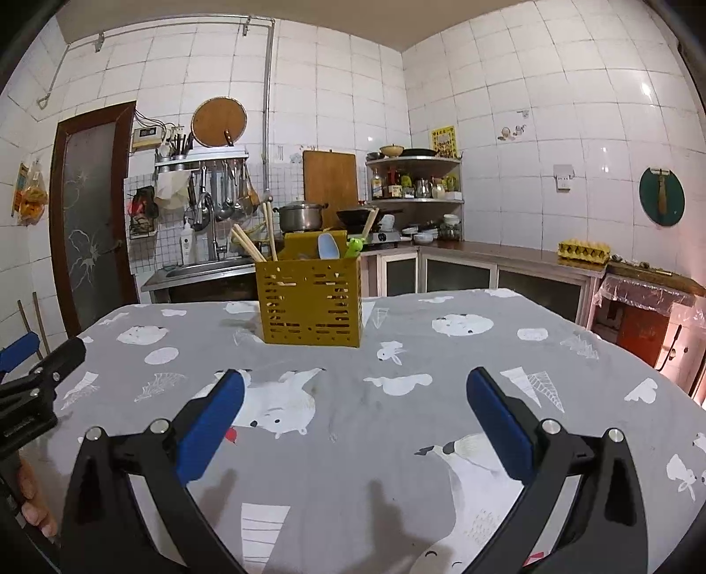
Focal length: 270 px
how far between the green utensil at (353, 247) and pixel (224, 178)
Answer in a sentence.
The estimated distance from pixel (224, 178) to the green utensil at (353, 247) is 144.9 cm.
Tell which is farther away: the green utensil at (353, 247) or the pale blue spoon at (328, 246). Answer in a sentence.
Of the green utensil at (353, 247) and the pale blue spoon at (328, 246), the one sitting further away is the pale blue spoon.
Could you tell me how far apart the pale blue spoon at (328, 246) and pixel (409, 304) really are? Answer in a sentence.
The distance from the pale blue spoon at (328, 246) to pixel (409, 304) is 21.5 cm.
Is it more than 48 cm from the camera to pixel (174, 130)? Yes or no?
Yes
